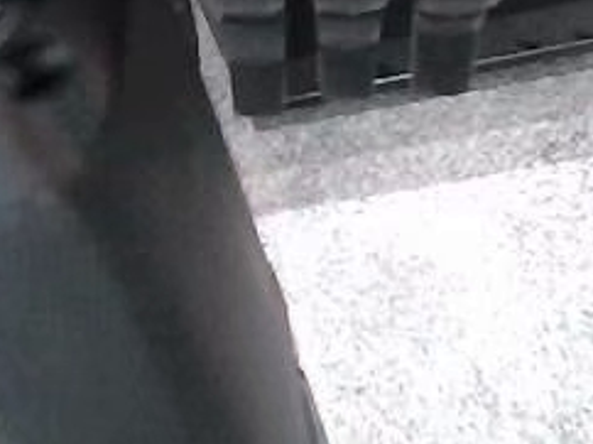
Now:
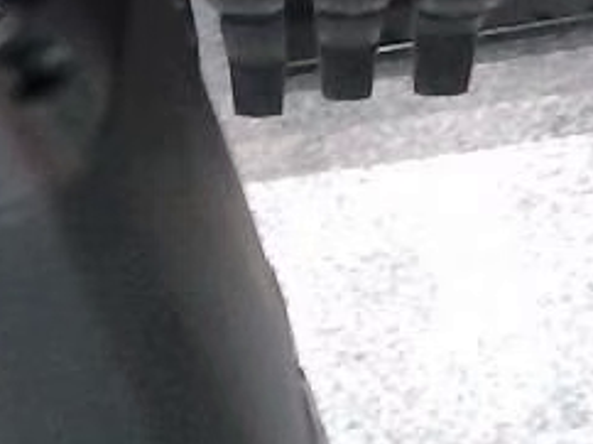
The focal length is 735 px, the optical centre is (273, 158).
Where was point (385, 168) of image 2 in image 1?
[380, 198]
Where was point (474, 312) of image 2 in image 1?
[471, 343]
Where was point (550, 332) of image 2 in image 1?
[546, 361]
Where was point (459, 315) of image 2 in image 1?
[456, 346]
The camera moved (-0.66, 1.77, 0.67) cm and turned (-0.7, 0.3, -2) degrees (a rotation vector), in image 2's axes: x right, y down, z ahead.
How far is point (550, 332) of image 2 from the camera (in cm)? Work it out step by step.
Same point in image 1: (546, 361)
Lens distortion: small
Corrected for the turn = (546, 361) rotated by (0.7, -0.3, 2) degrees = (534, 360)
Disparity in y = 360 − 332 = 28 px
Pixels from centre = 360 − 158 = 202 px
Depth = (focal length × move down − pixels from centre × move ahead) ÷ disparity = (735 × 1.77 − 202 × 0.67) ÷ 28 = (1300.95 − 135.34) ÷ 28 = 1165.61 ÷ 28 = 41.6 cm
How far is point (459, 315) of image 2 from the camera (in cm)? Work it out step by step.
Same point in image 1: (456, 346)
Lens distortion: small
Corrected for the turn = (456, 346) rotated by (0.7, -0.3, 2) degrees = (445, 342)
Disparity in y = 342 − 315 = 27 px
Pixels from centre = 342 − 158 = 184 px
Depth = (focal length × move down − pixels from centre × move ahead) ÷ disparity = (735 × 1.77 − 184 × 0.67) ÷ 27 = (1300.95 − 123.28) ÷ 27 = 1177.67 ÷ 27 = 43.6 cm
